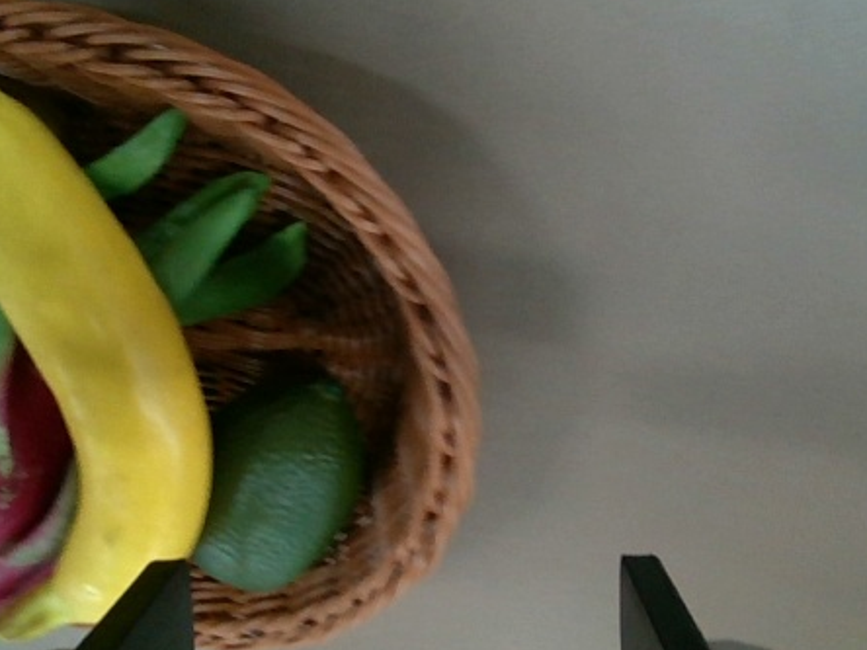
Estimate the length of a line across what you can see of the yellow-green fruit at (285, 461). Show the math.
True span ≈ 7.4 cm
Endpoints: (268, 589), (297, 384)
Apparent span = √((297 - 268)² + (589 - 384)²) = 207 px
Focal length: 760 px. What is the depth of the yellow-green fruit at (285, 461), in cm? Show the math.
Distance = focal length × true span / apparent span = 760 × 7.4 / 207 = 27.2 cm
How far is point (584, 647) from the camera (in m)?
0.360
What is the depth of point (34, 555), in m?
0.256
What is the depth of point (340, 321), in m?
0.291
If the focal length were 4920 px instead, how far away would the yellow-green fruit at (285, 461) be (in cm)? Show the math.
Distance = focal length × true span / apparent span = 4920 × 7.4 / 207 = 175.9 cm
